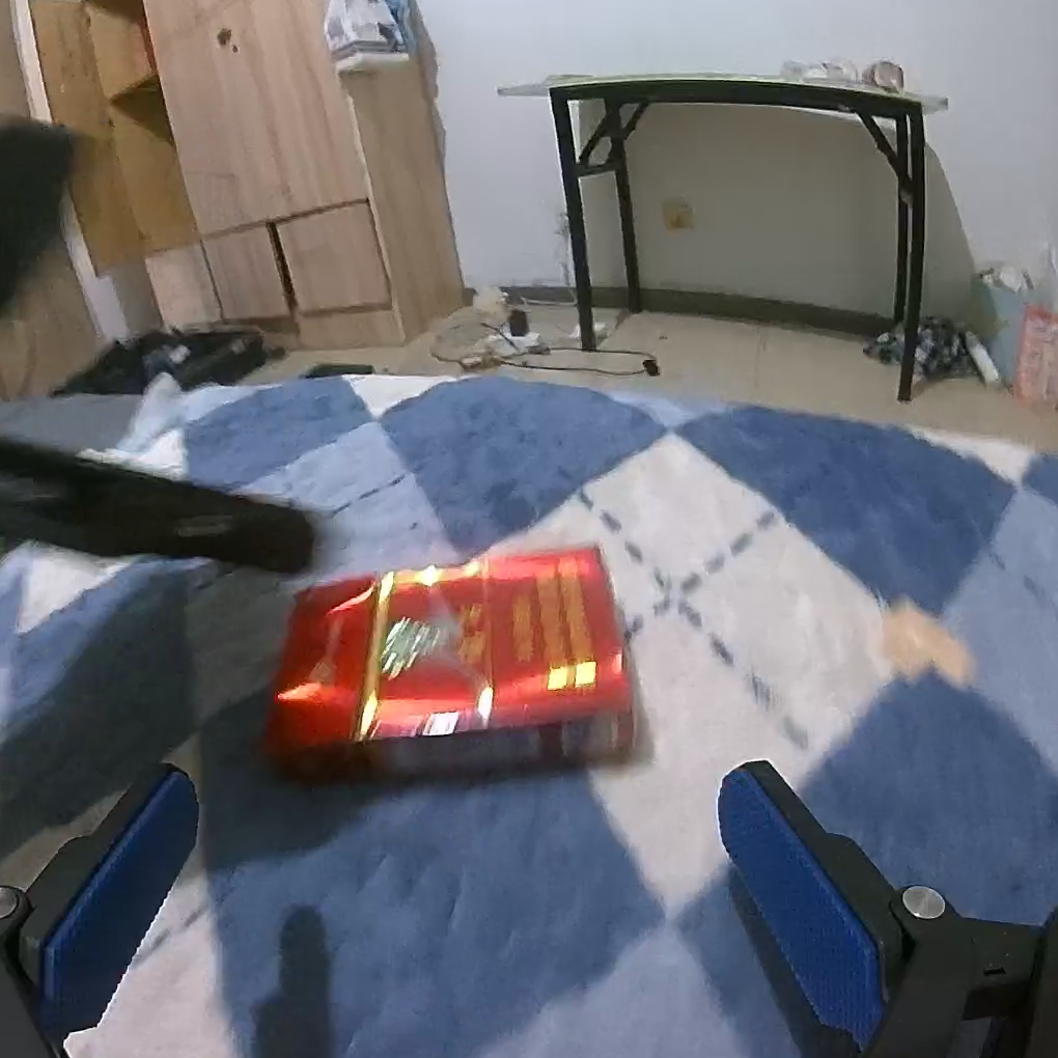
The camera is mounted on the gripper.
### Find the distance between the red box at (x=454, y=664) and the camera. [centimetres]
18.0

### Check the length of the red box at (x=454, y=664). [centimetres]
10.4

